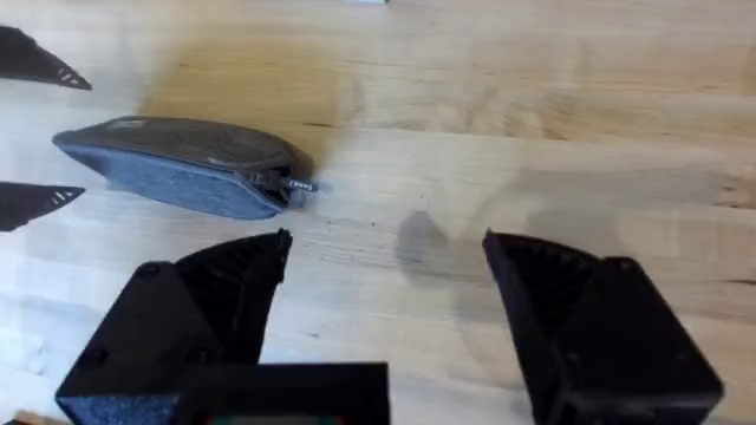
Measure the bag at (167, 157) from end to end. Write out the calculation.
Physical size ≈ 24.3 cm
Opposite edges: (54, 135), (317, 188)
Size in pixels = √((317 - 54)² + (188 - 135)²) = 268 px
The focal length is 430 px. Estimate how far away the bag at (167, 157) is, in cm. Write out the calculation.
Distance = focal length · physical size / size in pixels = 430 · 24.3 / 268 = 39.0 cm
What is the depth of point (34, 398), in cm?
51.6
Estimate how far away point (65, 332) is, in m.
0.508
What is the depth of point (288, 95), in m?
0.448
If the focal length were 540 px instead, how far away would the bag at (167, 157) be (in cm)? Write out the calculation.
Distance = focal length · physical size / size in pixels = 540 · 24.3 / 268 = 49.0 cm
